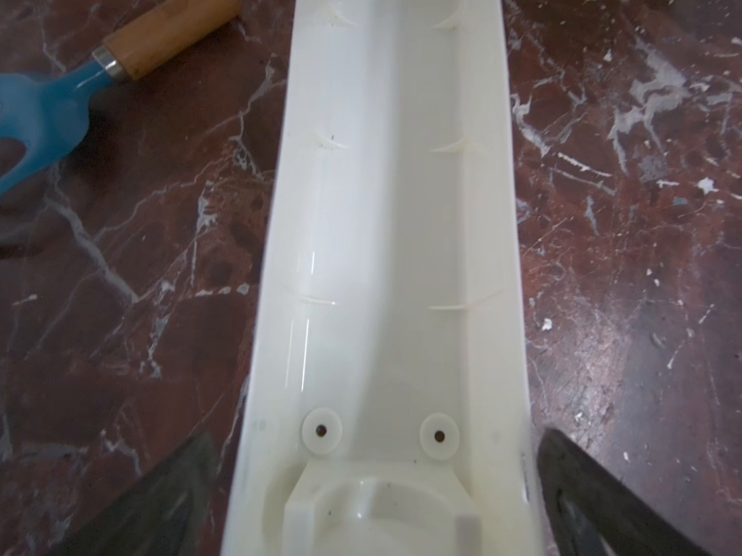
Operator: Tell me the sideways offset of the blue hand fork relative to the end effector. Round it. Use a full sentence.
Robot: Lining my fingers up with the blue hand fork takes a sideways move of 17 cm to the left.
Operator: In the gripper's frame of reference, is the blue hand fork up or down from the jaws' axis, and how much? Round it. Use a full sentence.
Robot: The gripper's vertical error to the blue hand fork, expressed in its own frame, is 7 cm up.
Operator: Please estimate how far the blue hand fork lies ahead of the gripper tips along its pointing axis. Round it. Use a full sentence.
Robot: The blue hand fork lies ahead of the gripper tips, along the gripper axis, by 12 cm.
